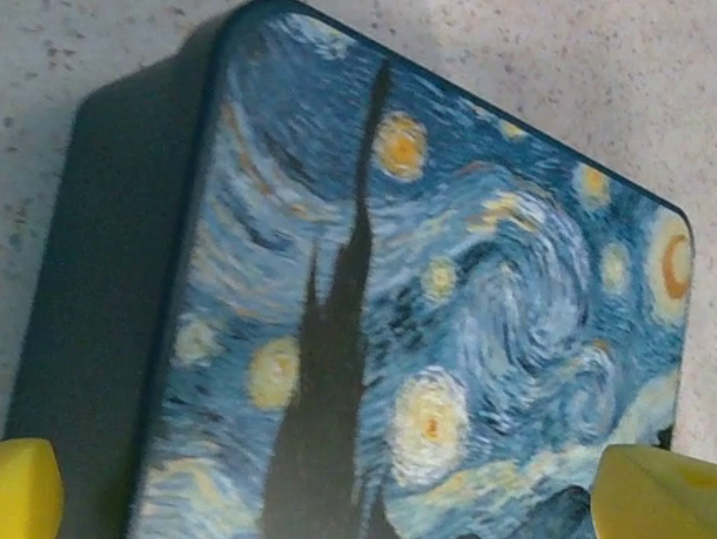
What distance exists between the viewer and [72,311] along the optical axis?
0.123m

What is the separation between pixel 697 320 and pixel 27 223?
38.0 centimetres

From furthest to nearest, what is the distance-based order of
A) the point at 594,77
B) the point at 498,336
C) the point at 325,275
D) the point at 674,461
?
the point at 594,77
the point at 498,336
the point at 325,275
the point at 674,461

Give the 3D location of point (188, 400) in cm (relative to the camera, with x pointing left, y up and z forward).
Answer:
(2.5, -1.9, 9.4)

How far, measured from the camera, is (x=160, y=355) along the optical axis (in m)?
0.091

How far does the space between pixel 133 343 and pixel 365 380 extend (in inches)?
1.64

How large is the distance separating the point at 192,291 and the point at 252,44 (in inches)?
1.54

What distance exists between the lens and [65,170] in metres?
0.147

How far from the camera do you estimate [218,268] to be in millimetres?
96

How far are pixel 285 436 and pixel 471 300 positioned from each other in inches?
1.99

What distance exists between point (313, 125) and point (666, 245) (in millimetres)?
133

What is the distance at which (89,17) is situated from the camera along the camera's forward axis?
0.152 metres

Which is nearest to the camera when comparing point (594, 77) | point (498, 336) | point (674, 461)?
point (674, 461)

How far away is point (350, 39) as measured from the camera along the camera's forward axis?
110 mm

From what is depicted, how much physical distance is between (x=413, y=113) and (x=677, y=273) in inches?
4.74

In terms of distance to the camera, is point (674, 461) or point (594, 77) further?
point (594, 77)

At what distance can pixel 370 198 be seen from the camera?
11.5 cm

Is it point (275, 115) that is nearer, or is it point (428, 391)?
point (275, 115)

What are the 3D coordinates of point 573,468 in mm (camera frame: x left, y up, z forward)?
(-53, -49, 167)

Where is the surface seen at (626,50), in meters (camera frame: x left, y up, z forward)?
(-0.135, 0.110, 0.328)

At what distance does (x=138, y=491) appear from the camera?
0.090 meters

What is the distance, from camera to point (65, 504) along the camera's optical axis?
104mm

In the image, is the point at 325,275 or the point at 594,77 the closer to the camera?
the point at 325,275
